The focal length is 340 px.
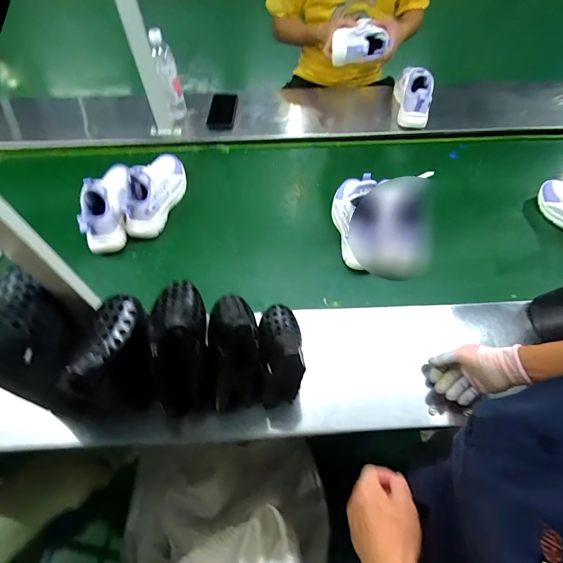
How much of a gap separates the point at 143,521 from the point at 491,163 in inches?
56.22

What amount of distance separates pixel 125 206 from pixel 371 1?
3.217ft

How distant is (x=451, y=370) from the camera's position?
2.054ft

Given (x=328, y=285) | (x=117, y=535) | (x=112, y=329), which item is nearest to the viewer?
(x=112, y=329)

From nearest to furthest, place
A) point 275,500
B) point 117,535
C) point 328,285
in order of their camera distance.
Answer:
point 328,285 → point 275,500 → point 117,535

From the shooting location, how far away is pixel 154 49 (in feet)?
2.833

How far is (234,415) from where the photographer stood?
611 millimetres

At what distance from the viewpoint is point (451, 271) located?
77.2 centimetres

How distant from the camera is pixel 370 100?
1.128 meters

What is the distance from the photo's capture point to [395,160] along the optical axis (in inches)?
45.74

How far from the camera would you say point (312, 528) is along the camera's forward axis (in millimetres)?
987

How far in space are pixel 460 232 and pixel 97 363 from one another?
2.703 ft

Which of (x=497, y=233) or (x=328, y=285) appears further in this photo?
(x=497, y=233)

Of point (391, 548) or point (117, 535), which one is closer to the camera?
point (391, 548)

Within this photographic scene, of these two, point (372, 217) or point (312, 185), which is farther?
point (312, 185)

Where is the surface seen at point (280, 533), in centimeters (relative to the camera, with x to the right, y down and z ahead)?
(-0.2, 62.0, 83.7)

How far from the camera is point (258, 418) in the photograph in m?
0.609

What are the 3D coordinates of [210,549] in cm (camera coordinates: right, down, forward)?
(-17.9, 67.8, 85.9)

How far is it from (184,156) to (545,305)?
955 millimetres

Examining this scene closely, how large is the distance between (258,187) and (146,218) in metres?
0.309

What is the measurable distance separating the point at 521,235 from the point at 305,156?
0.613 metres

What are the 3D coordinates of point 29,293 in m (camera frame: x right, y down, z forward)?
(-0.341, 0.017, 0.460)

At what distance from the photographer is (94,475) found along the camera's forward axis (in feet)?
3.284
